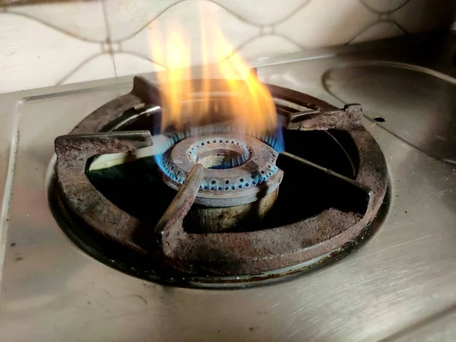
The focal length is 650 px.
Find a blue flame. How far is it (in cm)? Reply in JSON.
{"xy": [229, 163], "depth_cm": 46.9}
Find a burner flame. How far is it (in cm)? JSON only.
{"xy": [201, 99], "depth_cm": 50.2}
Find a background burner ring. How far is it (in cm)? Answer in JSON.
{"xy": [221, 171], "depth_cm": 43.2}
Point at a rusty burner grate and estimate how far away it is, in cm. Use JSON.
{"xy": [218, 191], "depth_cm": 41.8}
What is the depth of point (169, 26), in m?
0.536
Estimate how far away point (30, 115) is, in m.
0.497
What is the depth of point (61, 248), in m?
0.383
